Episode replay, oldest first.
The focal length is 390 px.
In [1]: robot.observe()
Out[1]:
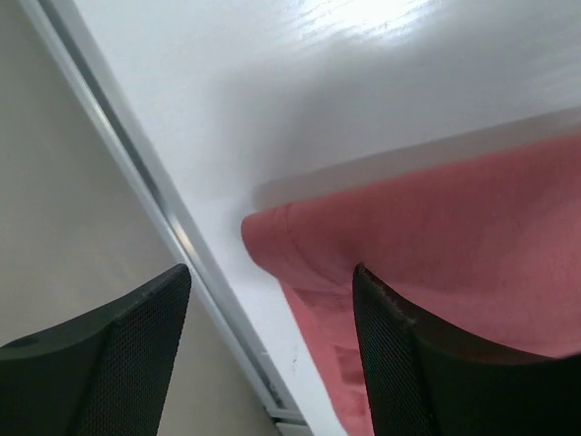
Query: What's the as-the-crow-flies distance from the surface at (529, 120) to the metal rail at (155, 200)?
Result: approx. 6.7 in
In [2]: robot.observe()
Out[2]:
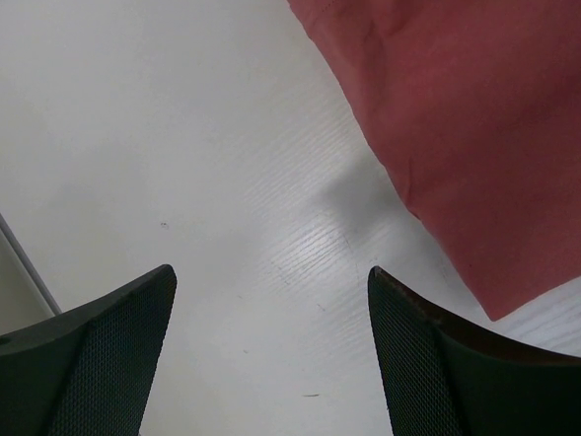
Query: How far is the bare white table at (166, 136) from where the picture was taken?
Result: approx. 11.5 in
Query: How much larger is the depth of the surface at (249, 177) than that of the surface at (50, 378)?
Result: approx. 7.9 in
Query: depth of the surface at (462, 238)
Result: approx. 8.2 in
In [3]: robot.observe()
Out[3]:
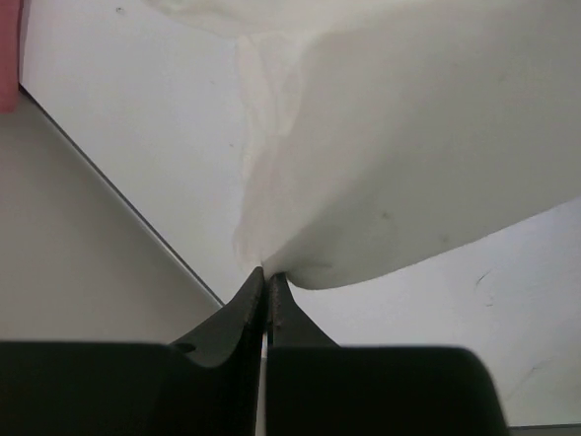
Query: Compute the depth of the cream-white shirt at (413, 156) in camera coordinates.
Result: approx. 8.0 in
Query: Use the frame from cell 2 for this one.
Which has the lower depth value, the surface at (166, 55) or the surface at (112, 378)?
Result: the surface at (112, 378)
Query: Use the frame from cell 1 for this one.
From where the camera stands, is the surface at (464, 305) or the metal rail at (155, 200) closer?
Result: the surface at (464, 305)
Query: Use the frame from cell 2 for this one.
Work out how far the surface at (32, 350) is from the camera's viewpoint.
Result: approx. 2.6 in
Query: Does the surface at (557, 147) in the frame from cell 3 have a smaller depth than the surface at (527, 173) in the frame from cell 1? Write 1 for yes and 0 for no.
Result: 0
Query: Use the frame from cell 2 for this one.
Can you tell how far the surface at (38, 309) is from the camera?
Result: approx. 15.2 in
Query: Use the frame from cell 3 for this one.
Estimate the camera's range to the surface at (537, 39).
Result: approx. 6.4 in
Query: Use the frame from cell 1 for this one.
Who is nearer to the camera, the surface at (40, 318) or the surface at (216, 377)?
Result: the surface at (40, 318)
